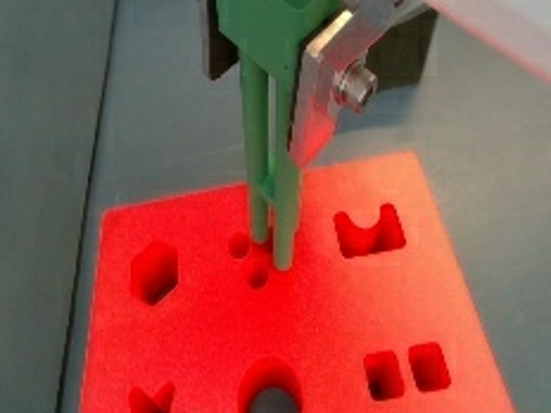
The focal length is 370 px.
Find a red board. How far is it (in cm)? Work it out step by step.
Position in the image: (381, 345)
Edges: (94, 317), (474, 313)
Span in the image = sqrt((474 - 94)**2 + (317 - 313)**2) = 380 px
True span ~ 22.8 cm
Depth = focal length * true span / span in the image = 370 * 22.8 / 380 = 22.2 cm
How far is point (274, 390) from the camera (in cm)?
24.6
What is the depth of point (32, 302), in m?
0.269
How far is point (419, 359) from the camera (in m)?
0.215
